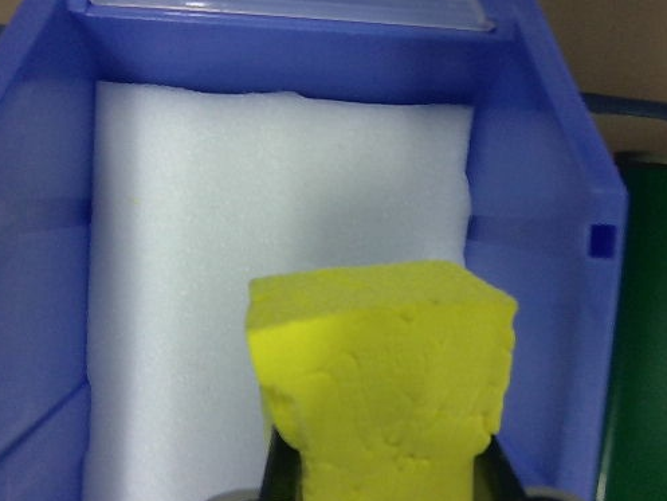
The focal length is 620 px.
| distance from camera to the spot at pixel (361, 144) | 28 centimeters |
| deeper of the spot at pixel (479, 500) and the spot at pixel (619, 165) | the spot at pixel (619, 165) |
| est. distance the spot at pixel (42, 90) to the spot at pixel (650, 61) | 28 centimeters |
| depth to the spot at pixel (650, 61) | 31 centimeters |
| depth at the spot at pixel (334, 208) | 29 centimeters |
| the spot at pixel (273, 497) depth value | 12 centimeters |
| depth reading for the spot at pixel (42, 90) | 22 centimeters |
